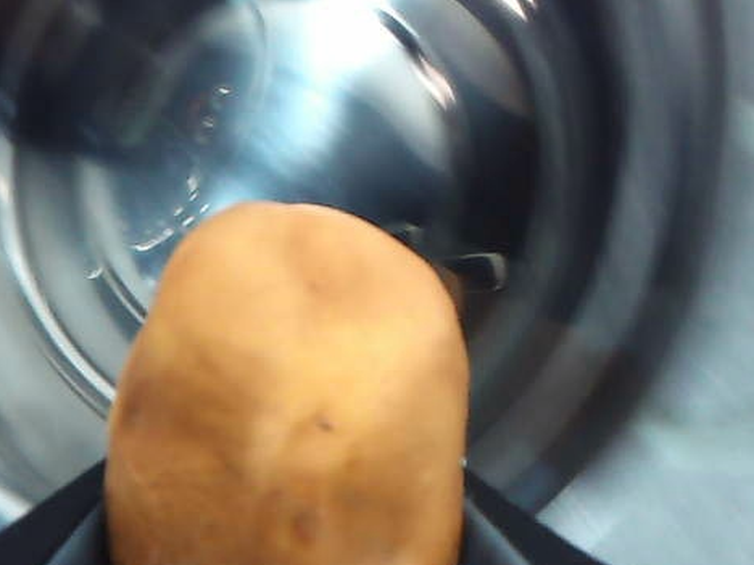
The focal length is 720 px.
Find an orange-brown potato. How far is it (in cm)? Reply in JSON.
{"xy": [289, 419], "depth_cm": 8.9}
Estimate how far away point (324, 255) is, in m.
0.099
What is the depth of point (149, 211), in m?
0.262
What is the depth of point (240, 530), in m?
0.089
